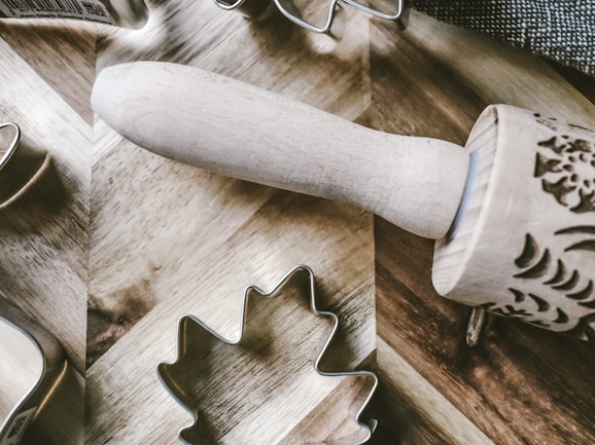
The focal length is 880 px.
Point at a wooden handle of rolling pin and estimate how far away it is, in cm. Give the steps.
Position in the image: (283, 142)
Edges: (93, 88), (459, 198)
Apparent span = sqrt((459 - 93)**2 + (198 - 88)**2) = 382 px
Physical span ~ 8.9 cm
Distance from the camera = focal length * physical span / apparent span = 880 * 8.9 / 382 = 20.5 cm
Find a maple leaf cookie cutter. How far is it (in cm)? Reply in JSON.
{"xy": [265, 390], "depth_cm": 23.8}
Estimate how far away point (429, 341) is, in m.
0.238
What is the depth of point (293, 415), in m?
0.237
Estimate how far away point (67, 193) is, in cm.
24.5
